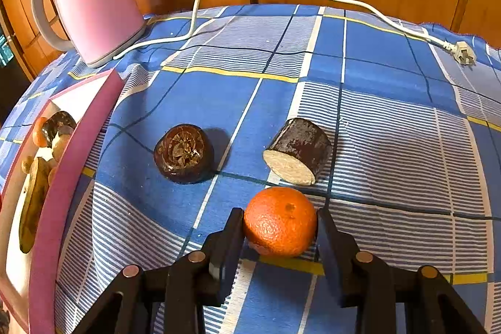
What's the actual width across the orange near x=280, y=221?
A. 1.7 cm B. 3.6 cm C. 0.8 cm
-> B
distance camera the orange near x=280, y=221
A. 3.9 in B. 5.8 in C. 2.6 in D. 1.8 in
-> A
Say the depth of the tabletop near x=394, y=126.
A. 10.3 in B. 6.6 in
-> B
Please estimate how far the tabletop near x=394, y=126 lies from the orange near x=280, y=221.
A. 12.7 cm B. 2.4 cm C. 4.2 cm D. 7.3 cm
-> A
